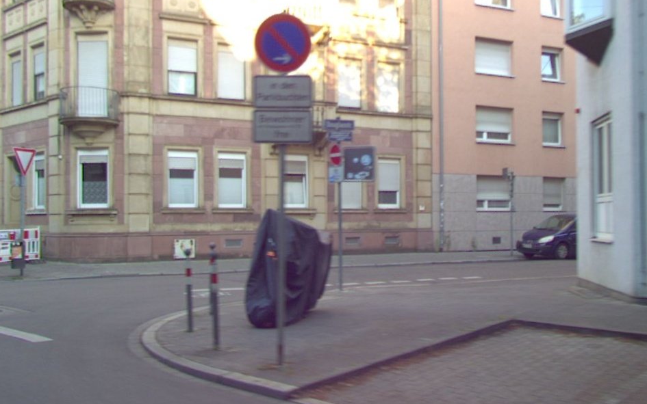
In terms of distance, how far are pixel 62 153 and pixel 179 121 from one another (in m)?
3.74

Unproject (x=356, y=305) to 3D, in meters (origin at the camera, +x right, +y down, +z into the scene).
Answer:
(0.54, 1.65, 11.10)

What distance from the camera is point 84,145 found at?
21.0 meters

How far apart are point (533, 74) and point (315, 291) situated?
22.0 m

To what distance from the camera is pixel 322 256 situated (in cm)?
992

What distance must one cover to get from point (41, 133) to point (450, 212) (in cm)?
1509

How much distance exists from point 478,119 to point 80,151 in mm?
15331

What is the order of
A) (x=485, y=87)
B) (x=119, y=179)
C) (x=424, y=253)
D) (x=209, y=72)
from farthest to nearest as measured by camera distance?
(x=485, y=87)
(x=424, y=253)
(x=209, y=72)
(x=119, y=179)

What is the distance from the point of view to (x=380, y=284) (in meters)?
15.9

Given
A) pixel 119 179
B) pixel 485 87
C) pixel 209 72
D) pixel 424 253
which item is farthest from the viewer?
pixel 485 87

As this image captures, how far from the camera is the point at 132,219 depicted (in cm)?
2123

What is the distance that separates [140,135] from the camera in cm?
2136

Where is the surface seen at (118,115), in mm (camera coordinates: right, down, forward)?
(-6352, -2603, 21240)

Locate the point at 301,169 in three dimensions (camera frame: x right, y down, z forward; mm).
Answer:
(-765, -1090, 23934)

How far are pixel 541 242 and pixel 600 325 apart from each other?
16564mm

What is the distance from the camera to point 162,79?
71.8ft

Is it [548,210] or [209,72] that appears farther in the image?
[548,210]

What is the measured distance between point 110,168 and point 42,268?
3499mm

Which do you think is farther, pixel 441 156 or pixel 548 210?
pixel 548 210

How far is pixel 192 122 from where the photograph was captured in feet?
73.1

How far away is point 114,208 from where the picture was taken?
21.2m

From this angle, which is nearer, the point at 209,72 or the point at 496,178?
the point at 209,72

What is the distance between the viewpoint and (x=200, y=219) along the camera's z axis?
22338 millimetres
